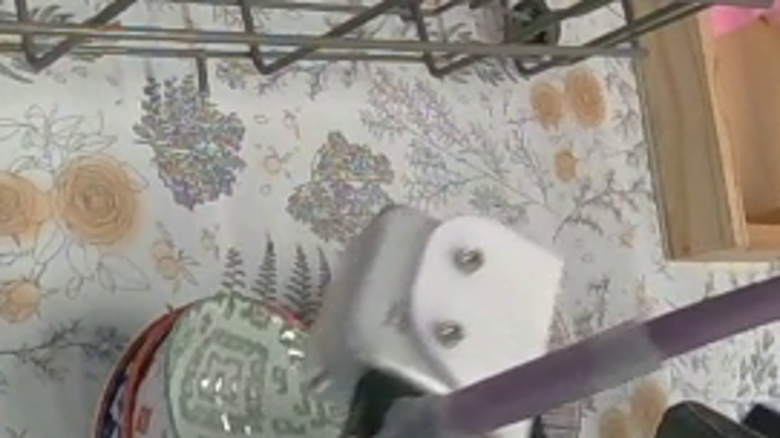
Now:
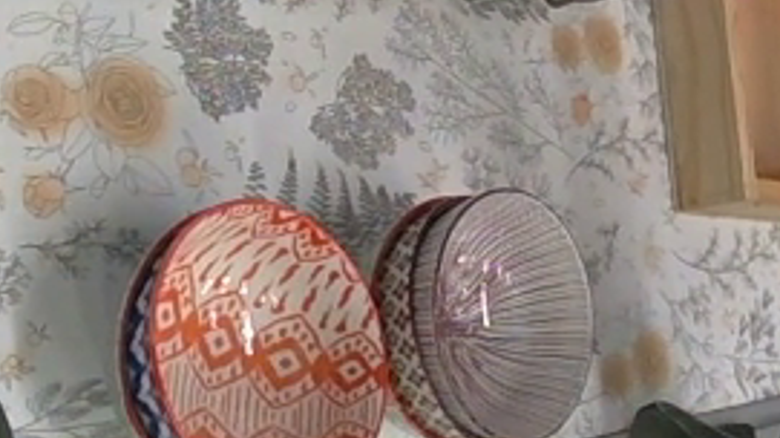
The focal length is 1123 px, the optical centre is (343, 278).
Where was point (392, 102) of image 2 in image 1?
[370, 175]
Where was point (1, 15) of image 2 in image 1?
out of view
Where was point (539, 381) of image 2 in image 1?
out of view
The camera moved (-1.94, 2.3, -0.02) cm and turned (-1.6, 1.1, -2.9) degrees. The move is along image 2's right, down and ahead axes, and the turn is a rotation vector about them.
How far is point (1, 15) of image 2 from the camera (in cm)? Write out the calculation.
Match in image 1: out of view, so can't triangulate
Depth ~ 44.5 cm
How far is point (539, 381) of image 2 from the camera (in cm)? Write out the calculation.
Match in image 1: out of view, so can't triangulate
Depth ~ 52.6 cm
